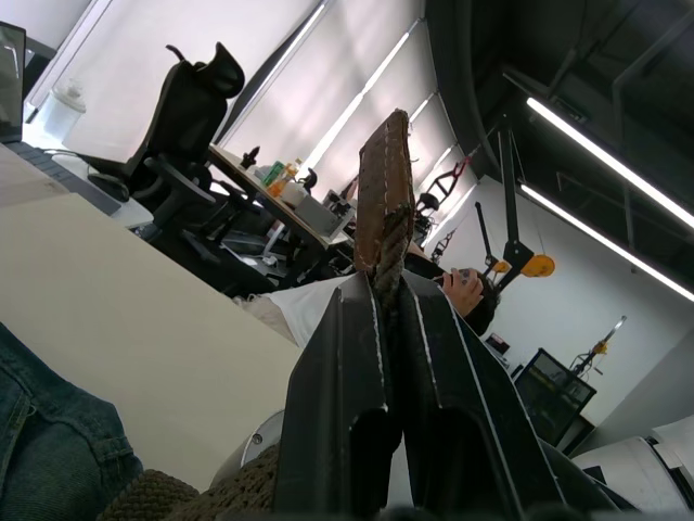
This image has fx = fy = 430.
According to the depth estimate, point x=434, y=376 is 6.1 centimeters from the camera.
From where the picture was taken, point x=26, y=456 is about 21.0 centimeters away.
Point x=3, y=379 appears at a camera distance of 24.7 centimeters.
